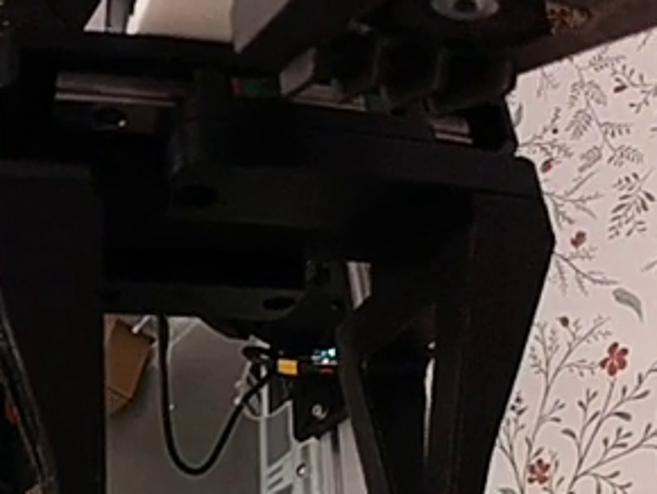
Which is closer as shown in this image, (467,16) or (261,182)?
(467,16)

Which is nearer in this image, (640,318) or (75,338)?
(75,338)

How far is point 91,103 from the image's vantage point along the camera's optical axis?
124 millimetres

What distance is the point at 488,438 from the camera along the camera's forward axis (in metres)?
0.138

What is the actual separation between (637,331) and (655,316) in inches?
0.55

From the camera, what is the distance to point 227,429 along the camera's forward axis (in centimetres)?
67.6

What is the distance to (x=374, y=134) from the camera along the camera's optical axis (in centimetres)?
13.6

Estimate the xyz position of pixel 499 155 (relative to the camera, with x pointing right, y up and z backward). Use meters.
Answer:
(0.032, 0.017, -0.143)

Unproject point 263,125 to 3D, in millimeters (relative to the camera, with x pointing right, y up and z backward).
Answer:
(-11, 20, -128)

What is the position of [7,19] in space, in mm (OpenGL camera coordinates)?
(-97, 73, -219)

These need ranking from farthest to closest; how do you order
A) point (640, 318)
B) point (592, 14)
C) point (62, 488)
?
point (640, 318), point (62, 488), point (592, 14)

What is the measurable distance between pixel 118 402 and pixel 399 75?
843mm

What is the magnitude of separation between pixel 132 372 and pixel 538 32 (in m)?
0.861

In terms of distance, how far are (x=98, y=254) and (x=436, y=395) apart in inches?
2.64

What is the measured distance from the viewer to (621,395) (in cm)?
40.4

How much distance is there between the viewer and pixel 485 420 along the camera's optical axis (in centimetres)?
13.8

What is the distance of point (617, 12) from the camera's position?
0.073m

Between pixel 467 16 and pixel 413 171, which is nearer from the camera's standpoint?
pixel 467 16

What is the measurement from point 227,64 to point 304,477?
486 mm

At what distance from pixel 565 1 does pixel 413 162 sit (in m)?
0.066

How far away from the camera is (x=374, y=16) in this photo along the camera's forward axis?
0.272ft

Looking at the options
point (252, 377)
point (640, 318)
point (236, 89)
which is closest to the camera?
point (236, 89)

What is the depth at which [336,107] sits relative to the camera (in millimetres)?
135
